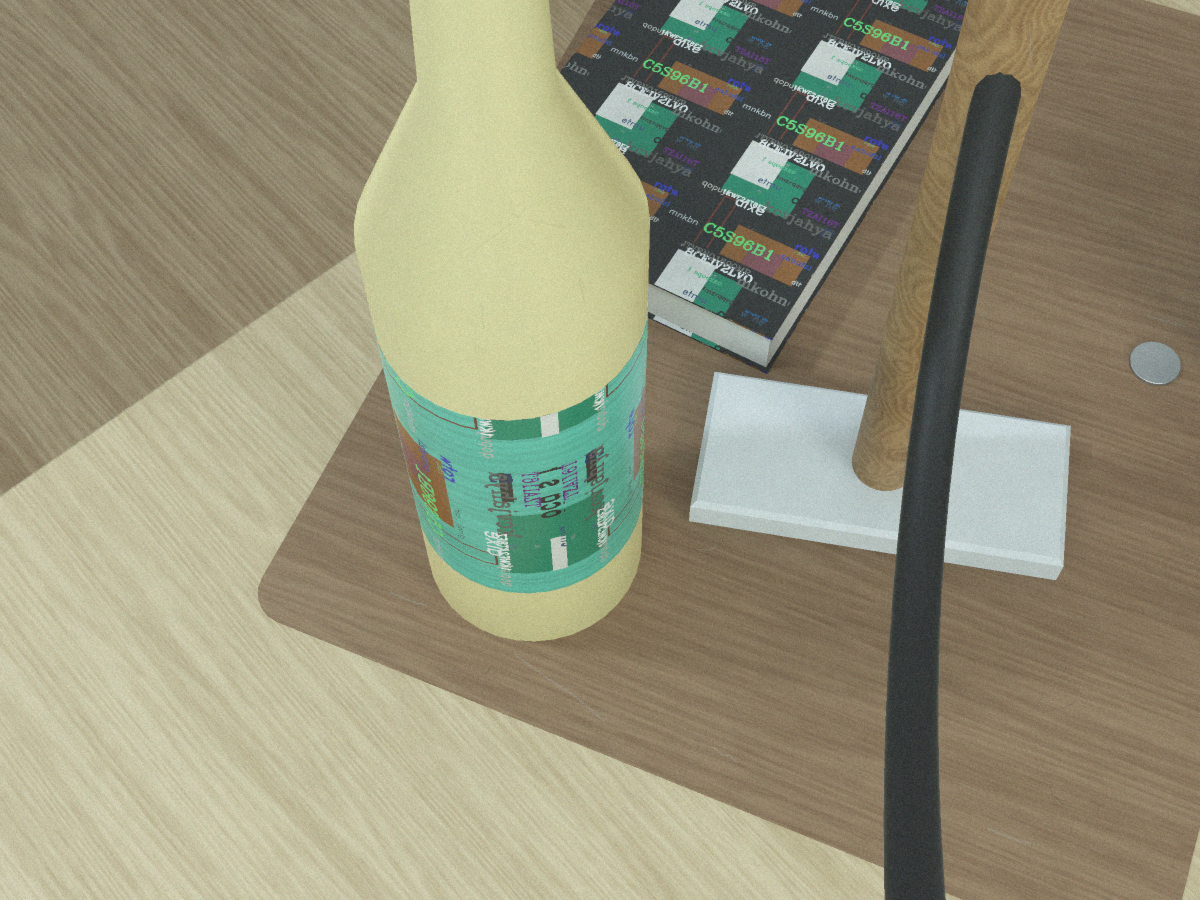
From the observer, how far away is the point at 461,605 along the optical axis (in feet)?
1.82

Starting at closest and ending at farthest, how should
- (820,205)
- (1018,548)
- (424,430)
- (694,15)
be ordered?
(424,430)
(1018,548)
(820,205)
(694,15)

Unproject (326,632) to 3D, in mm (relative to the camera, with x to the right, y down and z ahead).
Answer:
(-95, 63, 564)

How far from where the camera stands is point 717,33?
0.67 metres

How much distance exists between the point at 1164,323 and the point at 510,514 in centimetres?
29.0

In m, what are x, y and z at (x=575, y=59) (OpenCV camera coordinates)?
(-0.010, -0.158, 0.660)

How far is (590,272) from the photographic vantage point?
39.6 centimetres

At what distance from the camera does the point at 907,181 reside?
25.89 inches

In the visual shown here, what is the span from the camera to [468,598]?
545mm

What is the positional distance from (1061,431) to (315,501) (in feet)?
0.88

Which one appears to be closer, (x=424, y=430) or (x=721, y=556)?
(x=424, y=430)

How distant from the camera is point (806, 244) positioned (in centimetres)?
61.3

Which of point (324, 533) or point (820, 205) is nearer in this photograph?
point (324, 533)

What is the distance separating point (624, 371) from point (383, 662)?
0.17m

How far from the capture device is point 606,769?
0.54 m

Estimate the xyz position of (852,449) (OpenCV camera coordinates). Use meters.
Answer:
(0.090, 0.000, 0.580)

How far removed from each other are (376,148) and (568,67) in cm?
97.6

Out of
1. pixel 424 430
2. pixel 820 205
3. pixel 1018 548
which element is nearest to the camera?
pixel 424 430

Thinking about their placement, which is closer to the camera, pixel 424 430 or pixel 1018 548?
pixel 424 430

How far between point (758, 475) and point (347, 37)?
1222 millimetres

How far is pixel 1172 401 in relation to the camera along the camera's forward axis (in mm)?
606

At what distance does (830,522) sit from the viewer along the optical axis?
56.6cm

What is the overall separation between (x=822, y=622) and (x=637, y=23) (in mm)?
265
